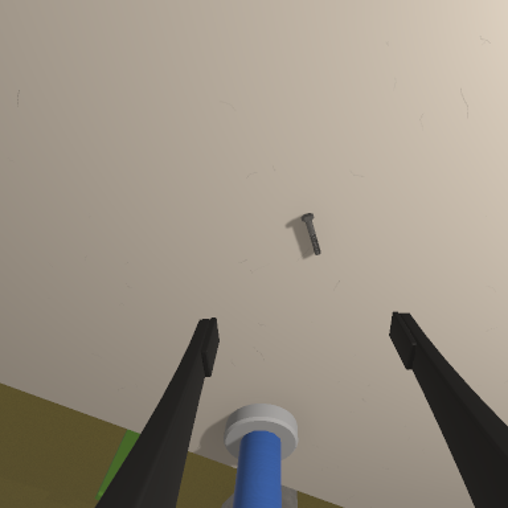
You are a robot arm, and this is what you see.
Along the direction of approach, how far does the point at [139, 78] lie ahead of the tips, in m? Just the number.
0.147
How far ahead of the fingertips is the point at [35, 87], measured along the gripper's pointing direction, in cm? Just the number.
14.9
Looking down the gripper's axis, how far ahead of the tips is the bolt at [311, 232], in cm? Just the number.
14.0
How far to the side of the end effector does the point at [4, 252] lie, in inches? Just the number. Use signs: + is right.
-10.1
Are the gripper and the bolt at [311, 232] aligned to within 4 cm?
yes
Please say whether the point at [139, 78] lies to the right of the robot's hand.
no
